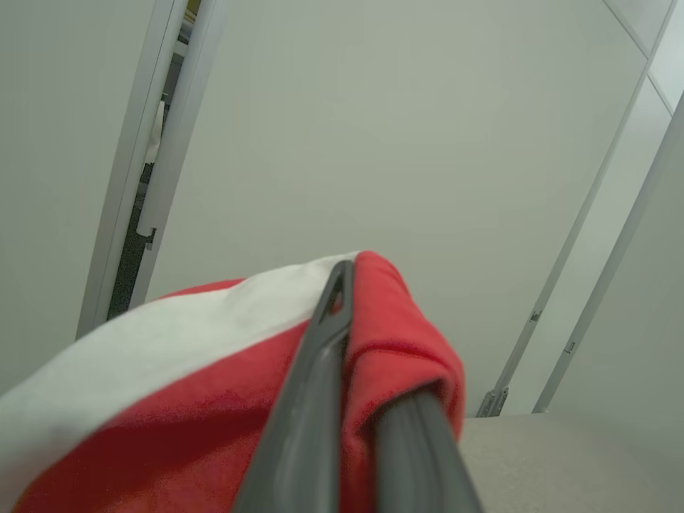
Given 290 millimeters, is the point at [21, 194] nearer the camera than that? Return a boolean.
false
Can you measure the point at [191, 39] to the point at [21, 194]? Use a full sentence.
The actual distance between the point at [191, 39] and the point at [21, 194] is close to 281 millimeters.
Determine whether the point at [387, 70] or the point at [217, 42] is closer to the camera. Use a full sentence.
Looking at the point at [387, 70] and the point at [217, 42], the camera sits closer to the point at [217, 42].
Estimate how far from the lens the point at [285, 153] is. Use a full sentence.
The depth of the point at [285, 153] is 553 millimeters.
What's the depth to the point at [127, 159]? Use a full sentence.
The z-distance from the camera to the point at [127, 159] is 466 millimeters.
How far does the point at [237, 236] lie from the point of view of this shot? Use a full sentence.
The camera's distance to the point at [237, 236] comes out to 564 millimeters.
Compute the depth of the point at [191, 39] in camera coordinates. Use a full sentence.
Along the camera's viewing axis, the point at [191, 39] is 452 millimeters out.
